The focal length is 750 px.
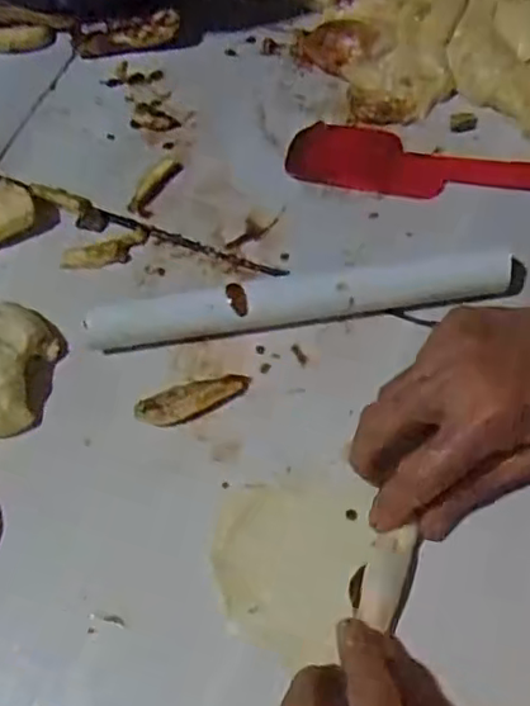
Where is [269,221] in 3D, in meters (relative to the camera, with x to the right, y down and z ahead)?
(0.003, -0.080, 0.455)

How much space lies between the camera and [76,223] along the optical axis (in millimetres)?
462

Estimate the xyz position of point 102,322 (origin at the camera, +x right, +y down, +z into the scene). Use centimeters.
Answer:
(-8.7, -1.6, 40.7)

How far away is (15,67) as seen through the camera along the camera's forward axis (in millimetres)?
534

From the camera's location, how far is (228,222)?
457 mm

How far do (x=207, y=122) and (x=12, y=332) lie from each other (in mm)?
192

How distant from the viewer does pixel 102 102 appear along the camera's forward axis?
508 millimetres

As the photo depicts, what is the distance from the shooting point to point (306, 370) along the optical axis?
0.410 meters

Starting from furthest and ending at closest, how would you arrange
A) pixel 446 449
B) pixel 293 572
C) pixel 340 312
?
1. pixel 340 312
2. pixel 293 572
3. pixel 446 449

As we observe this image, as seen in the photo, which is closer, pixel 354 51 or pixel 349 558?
pixel 349 558

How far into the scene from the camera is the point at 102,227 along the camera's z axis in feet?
1.516

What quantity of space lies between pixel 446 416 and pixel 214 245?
0.192 metres

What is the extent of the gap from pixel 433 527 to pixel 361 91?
290 millimetres

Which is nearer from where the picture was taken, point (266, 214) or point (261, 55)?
point (266, 214)

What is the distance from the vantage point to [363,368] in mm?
408

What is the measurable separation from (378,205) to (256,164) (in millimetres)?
82

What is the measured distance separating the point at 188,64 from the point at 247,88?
0.045 metres

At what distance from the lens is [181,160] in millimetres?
478

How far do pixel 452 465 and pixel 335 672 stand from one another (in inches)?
3.97

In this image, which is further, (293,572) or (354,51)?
(354,51)

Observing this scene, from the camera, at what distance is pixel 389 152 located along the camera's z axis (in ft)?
1.551

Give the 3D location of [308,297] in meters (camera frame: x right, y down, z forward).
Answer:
(0.024, -0.030, 0.406)

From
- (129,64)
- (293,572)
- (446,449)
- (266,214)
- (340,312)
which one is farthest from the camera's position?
(129,64)
